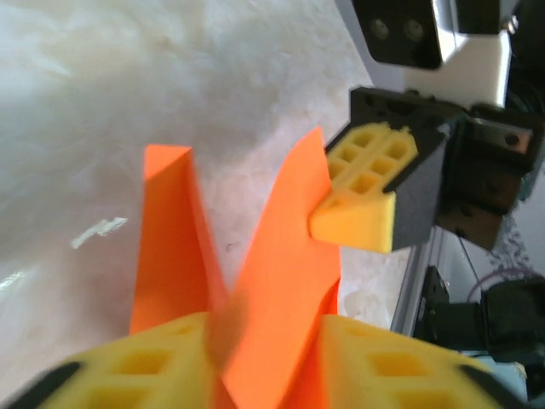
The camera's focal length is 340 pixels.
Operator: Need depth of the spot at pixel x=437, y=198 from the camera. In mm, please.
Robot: The depth is 157 mm.
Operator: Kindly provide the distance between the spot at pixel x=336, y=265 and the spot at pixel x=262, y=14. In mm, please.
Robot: Best guess: 287 mm.
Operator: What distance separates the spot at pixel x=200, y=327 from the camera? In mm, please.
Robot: Maybe 82 mm.
